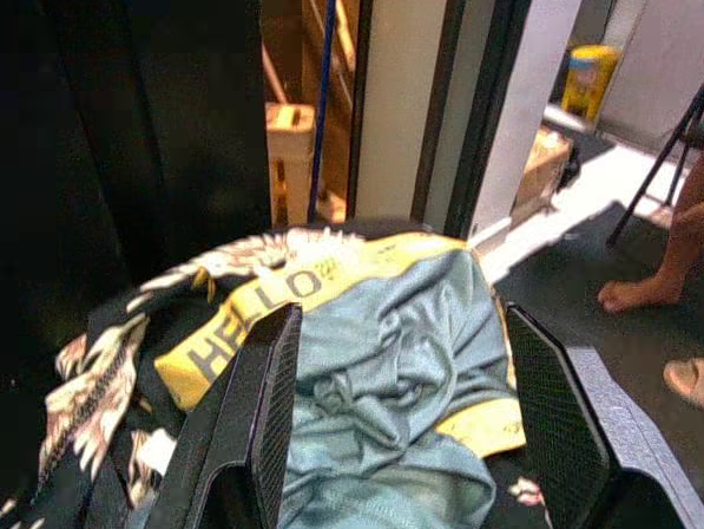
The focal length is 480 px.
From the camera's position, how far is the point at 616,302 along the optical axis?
118.1cm

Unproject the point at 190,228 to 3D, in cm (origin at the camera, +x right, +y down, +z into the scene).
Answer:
(-12.8, -2.8, 38.0)

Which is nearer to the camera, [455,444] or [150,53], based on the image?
[455,444]

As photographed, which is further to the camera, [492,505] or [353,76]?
[353,76]

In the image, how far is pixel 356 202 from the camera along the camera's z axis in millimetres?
1231

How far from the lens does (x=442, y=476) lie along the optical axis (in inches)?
8.50

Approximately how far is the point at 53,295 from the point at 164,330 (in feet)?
0.349

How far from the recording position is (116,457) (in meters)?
0.249

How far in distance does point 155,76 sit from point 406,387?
0.245 meters

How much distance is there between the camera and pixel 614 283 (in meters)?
1.222

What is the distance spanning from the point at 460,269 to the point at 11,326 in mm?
286

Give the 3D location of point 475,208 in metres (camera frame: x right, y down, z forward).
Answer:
(0.297, -0.134, 1.147)

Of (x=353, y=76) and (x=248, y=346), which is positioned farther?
(x=353, y=76)

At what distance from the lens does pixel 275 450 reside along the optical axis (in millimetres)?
82

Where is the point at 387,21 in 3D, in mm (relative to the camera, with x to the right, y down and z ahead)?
(70, -480, 939)

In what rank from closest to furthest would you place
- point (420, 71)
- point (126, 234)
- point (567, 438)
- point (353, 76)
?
point (567, 438) → point (126, 234) → point (420, 71) → point (353, 76)

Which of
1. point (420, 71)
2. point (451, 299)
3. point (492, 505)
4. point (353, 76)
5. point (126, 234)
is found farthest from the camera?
point (353, 76)

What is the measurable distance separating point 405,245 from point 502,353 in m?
0.091

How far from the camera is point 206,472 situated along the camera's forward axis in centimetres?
6.7

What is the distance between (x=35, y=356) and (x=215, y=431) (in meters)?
0.326

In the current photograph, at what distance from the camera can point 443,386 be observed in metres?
0.247

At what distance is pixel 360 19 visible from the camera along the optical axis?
98.8cm

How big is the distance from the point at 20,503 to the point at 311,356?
0.160m
